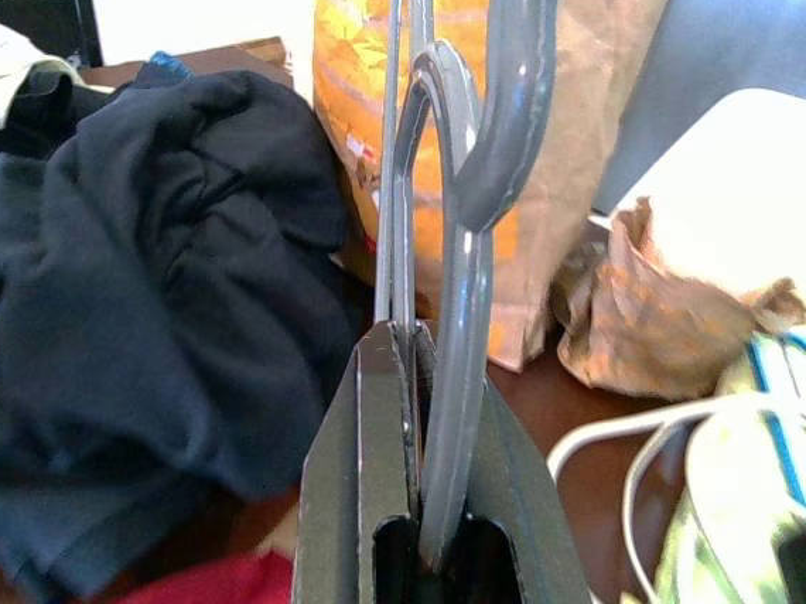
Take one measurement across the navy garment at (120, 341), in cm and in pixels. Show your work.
Real span ≈ 21.1 cm
Endpoints: (99, 110), (140, 554)
Apparent span = √((140 − 99)² + (554 − 110)²) = 446 px
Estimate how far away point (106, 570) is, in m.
0.218
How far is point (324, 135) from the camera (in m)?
0.359
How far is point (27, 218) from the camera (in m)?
0.228
